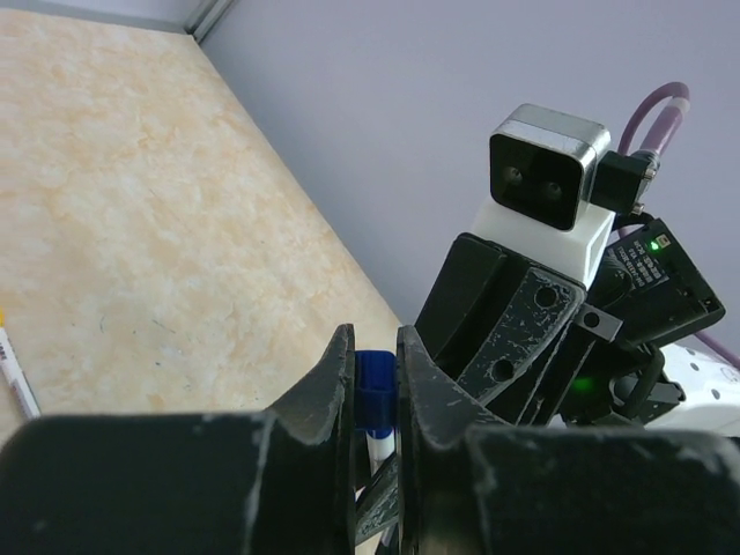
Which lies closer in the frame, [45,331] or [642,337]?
[642,337]

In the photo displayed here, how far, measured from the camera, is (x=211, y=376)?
1.464 ft

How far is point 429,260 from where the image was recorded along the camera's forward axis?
30.80 inches

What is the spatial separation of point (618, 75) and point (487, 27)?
188 mm

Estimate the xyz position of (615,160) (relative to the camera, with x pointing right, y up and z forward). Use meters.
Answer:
(0.089, 0.044, 0.166)

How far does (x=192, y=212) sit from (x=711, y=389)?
531mm

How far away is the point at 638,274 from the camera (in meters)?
0.231

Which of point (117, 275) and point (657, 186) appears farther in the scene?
point (657, 186)

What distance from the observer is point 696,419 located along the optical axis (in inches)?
12.53

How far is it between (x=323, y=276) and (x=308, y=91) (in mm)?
316

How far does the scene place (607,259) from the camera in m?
0.242

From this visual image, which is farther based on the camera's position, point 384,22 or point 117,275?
point 384,22

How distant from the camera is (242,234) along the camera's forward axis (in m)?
0.583

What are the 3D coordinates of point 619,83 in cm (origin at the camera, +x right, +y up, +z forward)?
(32.5, 26.0, 59.8)

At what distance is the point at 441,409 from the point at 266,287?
1.679ft

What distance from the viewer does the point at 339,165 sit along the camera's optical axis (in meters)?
0.772

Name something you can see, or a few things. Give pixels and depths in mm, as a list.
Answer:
- blue cap (376, 375): 122 mm

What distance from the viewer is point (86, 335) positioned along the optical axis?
375 mm
